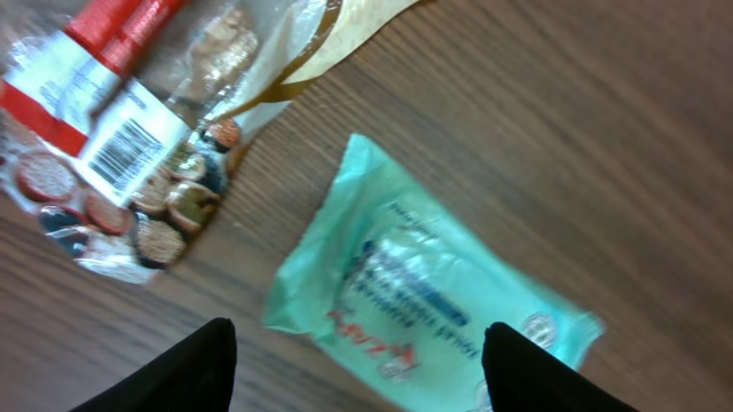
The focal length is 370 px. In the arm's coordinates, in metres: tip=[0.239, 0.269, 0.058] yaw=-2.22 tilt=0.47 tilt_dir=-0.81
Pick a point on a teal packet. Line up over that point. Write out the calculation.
Teal packet: at (393, 285)
Going straight down, the gripper lands at: (352, 295)
Error right in the image ≈ 0.016 m
Error up in the image ≈ 0.003 m
Image right, in the arm's axes = (cos(yaw), sin(yaw)) = (cos(-2.22), sin(-2.22)) = (-0.605, -0.797)
Image up, in the arm's axes = (-sin(yaw), cos(yaw)) = (0.797, -0.605)
Move = error right × image right + error up × image up = 0.016 × (-0.605, -0.797) + 0.003 × (0.797, -0.605) = (-0.007, -0.015) m
New position = tip + move = (0.239, 0.269) + (-0.007, -0.015) = (0.232, 0.254) m
Distance to move = √((-0.007)² + (-0.015)²) = 0.017 m
Lined up before moving (within 0.02 m)? 0.017 < 0.02, so yes
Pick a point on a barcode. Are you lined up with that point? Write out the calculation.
Barcode: at (128, 152)
Going straight down, the gripper lands at: (352, 295)
Error right in the image ≈ -0.081 m
Error up in the image ≈ 0.053 m
Image right, in the arm's axes = (cos(yaw), sin(yaw)) = (cos(-2.22), sin(-2.22)) = (-0.605, -0.797)
Image up, in the arm's axes = (-sin(yaw), cos(yaw)) = (0.797, -0.605)
Move = error right × image right + error up × image up = -0.081 × (-0.605, -0.797) + 0.053 × (0.797, -0.605) = (0.091, 0.032) m
New position = tip + move = (0.239, 0.269) + (0.091, 0.032) = (0.330, 0.301) m
Distance to move = √(0.091² + 0.032²) = 0.096 m
Lined up (within 0.02 m)? 0.096 ≥ 0.02, so no
